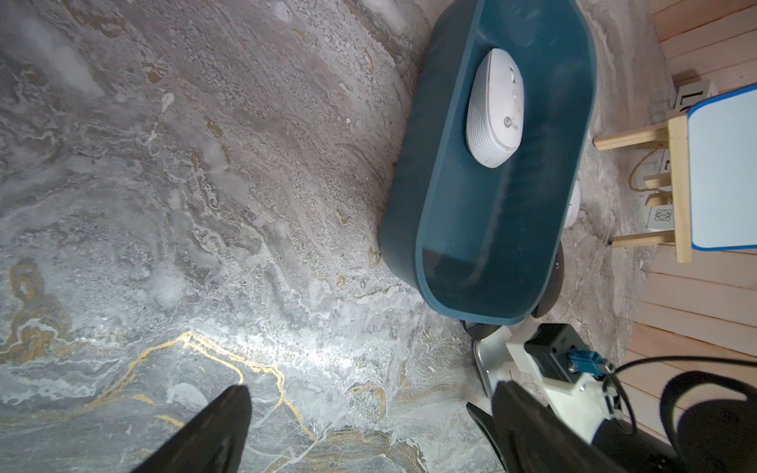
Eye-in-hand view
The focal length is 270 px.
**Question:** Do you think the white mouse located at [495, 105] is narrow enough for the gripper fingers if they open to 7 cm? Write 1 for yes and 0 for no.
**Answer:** 1

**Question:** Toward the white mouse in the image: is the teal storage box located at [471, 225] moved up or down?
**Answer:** up

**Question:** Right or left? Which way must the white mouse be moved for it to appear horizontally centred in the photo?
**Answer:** left

